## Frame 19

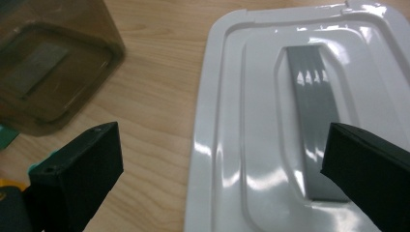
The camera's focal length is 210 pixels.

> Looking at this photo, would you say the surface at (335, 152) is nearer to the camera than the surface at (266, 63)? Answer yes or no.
yes
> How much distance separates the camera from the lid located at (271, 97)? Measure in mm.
approximately 165 millimetres
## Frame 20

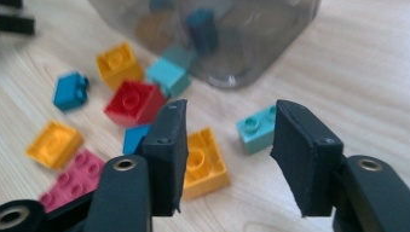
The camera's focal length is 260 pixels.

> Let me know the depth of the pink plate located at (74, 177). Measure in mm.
approximately 183 millimetres
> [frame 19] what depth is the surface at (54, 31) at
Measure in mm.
approximately 270 millimetres
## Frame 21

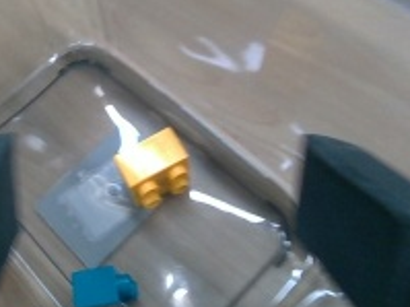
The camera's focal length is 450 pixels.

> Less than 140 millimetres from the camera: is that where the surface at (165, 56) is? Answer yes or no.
no
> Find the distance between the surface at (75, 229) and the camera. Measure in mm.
approximately 233 millimetres
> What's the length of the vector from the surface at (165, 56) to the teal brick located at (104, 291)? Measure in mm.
approximately 141 millimetres
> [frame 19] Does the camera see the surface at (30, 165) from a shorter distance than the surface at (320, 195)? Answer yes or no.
no
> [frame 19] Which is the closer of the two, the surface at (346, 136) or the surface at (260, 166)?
the surface at (346, 136)
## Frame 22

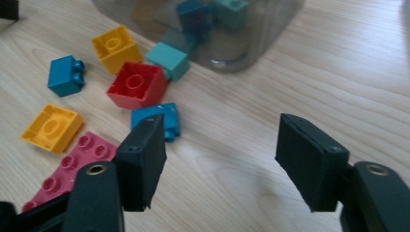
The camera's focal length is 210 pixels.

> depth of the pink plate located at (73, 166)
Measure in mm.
approximately 137 millimetres
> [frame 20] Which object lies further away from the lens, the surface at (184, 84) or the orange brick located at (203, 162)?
the surface at (184, 84)
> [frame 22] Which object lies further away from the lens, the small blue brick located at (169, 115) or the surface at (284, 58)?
the surface at (284, 58)
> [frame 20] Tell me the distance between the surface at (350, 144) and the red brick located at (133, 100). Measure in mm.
approximately 149 millimetres
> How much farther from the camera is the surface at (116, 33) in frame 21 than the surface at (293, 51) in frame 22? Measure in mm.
99 millimetres
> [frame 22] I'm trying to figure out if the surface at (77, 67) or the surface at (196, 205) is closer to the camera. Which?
the surface at (196, 205)
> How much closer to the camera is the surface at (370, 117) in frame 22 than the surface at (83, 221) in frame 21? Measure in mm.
96 millimetres
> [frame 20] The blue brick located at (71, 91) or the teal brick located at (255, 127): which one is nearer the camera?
the teal brick
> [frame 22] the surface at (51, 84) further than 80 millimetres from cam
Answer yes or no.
yes
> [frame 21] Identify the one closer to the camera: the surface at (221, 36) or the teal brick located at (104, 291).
the teal brick located at (104, 291)
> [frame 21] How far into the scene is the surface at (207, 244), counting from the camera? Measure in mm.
approximately 232 millimetres
